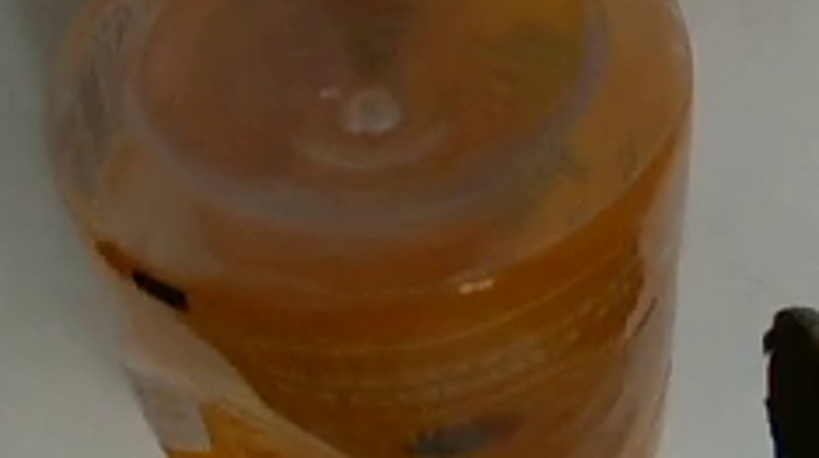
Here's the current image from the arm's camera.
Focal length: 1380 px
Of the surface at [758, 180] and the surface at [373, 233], the surface at [758, 180] is lower.
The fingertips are 3.5 centimetres off the tabletop.
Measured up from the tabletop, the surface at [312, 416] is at 5.8 centimetres.
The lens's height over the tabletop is 13.8 centimetres.
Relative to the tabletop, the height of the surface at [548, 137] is 4.9 centimetres.
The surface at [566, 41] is 3.8 centimetres above the tabletop.
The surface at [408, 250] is 5.7 centimetres above the tabletop.
